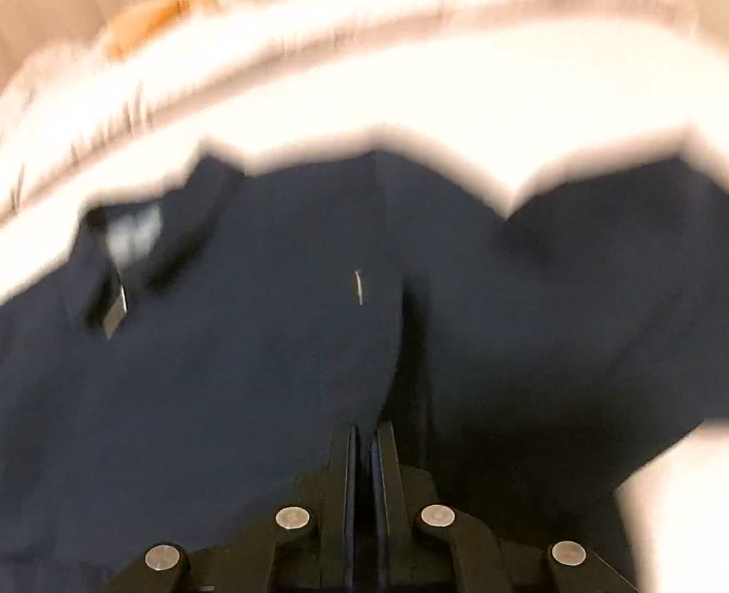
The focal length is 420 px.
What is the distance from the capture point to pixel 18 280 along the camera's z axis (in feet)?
1.262

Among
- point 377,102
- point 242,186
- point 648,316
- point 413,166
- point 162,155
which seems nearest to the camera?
point 648,316

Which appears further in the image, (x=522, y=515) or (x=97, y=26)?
(x=97, y=26)

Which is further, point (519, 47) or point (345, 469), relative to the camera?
point (519, 47)

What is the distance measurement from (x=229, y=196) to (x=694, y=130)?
1.151 feet

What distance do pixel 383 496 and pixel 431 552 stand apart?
1.8cm

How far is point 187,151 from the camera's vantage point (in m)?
0.389

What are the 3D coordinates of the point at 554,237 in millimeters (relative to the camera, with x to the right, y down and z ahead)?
(89, -29, 185)

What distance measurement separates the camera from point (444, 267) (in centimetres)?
18.9

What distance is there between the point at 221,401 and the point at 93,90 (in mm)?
588

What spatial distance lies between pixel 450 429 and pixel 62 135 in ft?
2.162

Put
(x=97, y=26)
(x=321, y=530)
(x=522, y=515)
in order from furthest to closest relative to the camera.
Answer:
(x=97, y=26), (x=522, y=515), (x=321, y=530)

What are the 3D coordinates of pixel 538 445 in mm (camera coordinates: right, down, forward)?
(66, 55, 142)

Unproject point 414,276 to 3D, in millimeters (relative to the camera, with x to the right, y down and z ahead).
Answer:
(23, -9, 190)

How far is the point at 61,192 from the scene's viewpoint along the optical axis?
46.8 cm

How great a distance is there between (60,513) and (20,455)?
61mm

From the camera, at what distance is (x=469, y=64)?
343mm

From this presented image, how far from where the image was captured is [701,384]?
0.137 meters

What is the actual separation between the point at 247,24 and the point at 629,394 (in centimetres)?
55.8

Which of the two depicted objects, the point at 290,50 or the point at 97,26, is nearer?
the point at 290,50

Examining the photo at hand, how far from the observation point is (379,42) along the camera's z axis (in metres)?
0.416

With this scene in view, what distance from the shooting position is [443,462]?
5.65 inches

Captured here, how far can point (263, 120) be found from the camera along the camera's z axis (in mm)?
376
